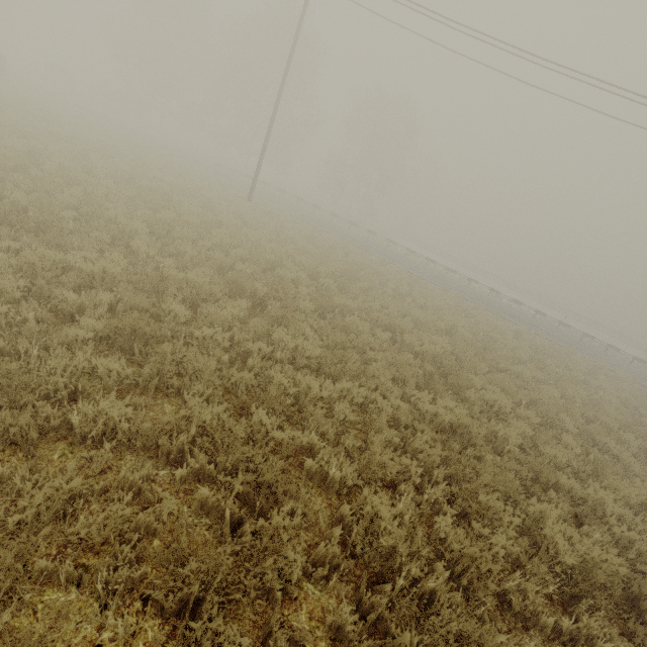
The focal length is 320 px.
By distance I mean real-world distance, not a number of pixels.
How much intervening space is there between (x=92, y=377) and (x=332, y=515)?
11.8 ft

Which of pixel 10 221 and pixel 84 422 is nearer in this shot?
pixel 84 422

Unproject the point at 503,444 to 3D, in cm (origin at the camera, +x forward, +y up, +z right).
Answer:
(663, -248, 370)

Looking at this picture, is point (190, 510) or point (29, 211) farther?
point (29, 211)

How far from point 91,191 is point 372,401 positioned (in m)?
11.6

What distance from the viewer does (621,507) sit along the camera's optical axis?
20.4ft

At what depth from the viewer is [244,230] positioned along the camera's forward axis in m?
13.6

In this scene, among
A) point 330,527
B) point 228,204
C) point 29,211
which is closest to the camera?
point 330,527

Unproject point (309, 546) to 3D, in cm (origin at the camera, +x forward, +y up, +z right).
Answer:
(355, -244, -15)

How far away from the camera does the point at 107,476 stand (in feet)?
11.0

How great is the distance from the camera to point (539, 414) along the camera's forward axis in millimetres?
7938

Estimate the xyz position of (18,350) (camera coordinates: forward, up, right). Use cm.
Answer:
(405, -34, -381)

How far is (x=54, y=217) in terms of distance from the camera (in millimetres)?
6809

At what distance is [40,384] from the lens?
3.74 metres

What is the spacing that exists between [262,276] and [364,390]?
4655 millimetres

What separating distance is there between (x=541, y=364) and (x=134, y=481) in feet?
46.5

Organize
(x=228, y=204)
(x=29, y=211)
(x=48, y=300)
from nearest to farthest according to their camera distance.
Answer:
1. (x=48, y=300)
2. (x=29, y=211)
3. (x=228, y=204)

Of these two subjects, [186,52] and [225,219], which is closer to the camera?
[225,219]
